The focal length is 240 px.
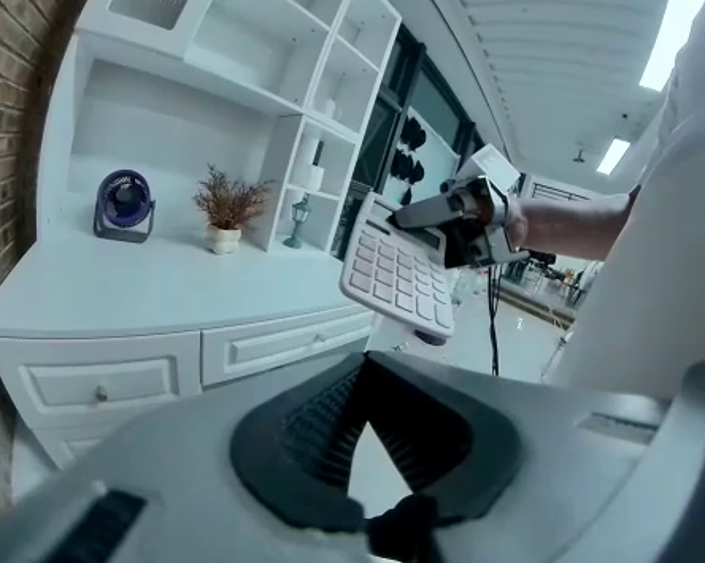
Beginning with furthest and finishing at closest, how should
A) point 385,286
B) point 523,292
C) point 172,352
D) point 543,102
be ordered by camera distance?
1. point 523,292
2. point 543,102
3. point 172,352
4. point 385,286

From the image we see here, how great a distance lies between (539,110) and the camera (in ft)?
7.00

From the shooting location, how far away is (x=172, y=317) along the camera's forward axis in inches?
14.95

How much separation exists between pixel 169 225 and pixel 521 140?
16.123ft

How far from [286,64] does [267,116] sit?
241 millimetres

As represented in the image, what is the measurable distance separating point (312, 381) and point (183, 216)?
1.00 metres

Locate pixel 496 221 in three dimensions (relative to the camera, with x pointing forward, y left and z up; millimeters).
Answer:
(260, -177, 69)

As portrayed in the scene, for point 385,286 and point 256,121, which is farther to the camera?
point 256,121

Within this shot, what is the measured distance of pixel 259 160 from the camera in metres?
0.91

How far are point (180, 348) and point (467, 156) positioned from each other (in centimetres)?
395.9

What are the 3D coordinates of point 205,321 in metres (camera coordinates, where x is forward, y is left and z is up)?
(0.411, 0.271, -0.081)

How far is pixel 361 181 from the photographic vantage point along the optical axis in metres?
1.98

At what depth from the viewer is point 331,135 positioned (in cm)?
83.6

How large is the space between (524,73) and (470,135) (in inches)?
50.10

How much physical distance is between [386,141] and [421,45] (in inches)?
41.22

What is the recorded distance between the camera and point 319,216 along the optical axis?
1.04 meters

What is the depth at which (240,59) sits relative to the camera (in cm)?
61.0

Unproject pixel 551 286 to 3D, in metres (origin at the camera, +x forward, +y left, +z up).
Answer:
(4.837, -4.792, -0.284)

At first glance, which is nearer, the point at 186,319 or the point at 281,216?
the point at 186,319

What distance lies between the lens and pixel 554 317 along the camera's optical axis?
367.0 cm

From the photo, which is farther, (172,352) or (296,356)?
(296,356)

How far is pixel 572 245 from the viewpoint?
27.1cm

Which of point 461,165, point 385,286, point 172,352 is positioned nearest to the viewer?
point 385,286
